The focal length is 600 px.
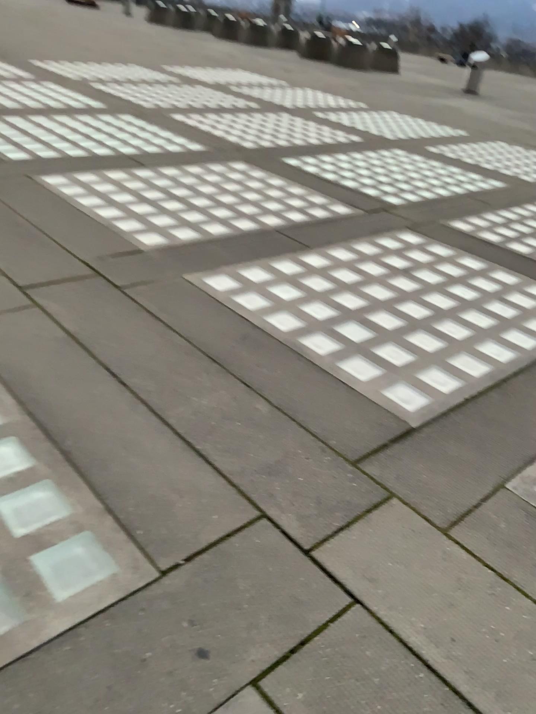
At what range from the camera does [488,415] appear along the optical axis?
2645mm

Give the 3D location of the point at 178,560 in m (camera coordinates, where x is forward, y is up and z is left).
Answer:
(1.75, -0.62, 0.26)

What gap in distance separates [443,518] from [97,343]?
169 centimetres

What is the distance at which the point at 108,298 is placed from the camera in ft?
10.4

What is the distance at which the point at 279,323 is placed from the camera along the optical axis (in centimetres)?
318

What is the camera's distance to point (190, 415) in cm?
238

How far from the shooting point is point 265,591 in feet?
5.59

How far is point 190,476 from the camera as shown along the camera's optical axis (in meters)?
2.08

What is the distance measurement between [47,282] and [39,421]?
1.27m

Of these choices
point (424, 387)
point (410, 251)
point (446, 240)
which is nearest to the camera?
point (424, 387)

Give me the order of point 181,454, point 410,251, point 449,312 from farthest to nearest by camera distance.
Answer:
point 410,251 → point 449,312 → point 181,454

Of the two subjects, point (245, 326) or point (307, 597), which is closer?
point (307, 597)

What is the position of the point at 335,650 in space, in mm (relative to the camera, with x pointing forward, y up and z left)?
(1570, -793, -179)

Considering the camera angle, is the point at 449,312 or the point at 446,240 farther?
the point at 446,240

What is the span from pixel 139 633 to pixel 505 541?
121 centimetres

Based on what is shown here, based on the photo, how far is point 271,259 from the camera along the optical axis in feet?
12.9

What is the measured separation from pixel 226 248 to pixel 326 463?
214 centimetres

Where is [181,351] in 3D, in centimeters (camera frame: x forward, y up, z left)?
(281, -1, 40)

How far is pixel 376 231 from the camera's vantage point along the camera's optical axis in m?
4.75

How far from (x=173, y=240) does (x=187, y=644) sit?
2.93m

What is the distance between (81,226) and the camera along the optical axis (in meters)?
4.06

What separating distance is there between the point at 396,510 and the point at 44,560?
1.14m

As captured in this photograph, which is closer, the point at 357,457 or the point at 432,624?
the point at 432,624
